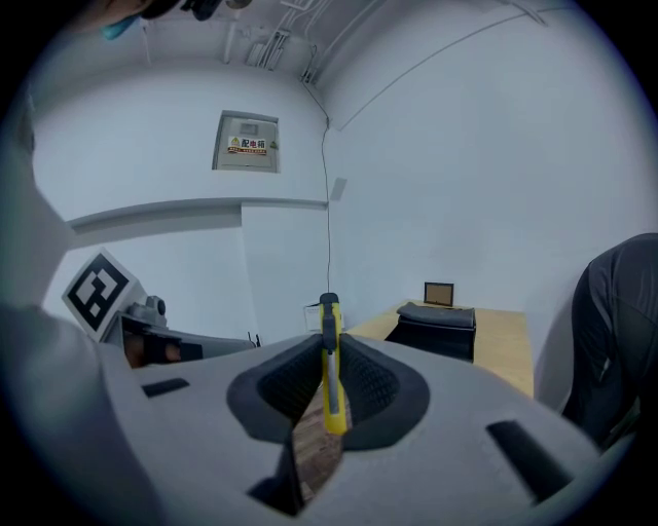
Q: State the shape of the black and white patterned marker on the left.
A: The marker is square and appears tilted.
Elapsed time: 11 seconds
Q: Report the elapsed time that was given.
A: The elapsed time is 11 seconds.
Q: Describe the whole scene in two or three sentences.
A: A gripper with dark textured pads holds a yellow and black tool in the middle of a fisheye view. Behind it is a white-walled room with a metal panel set into the wall, a light wooden table and pipes along the ceiling. A person in dark clothing is partly visible at the right edge, and a black and white square marker is on the left.
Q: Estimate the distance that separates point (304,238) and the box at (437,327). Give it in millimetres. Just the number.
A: 992
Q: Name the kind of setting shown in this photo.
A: An indoor room with white walls
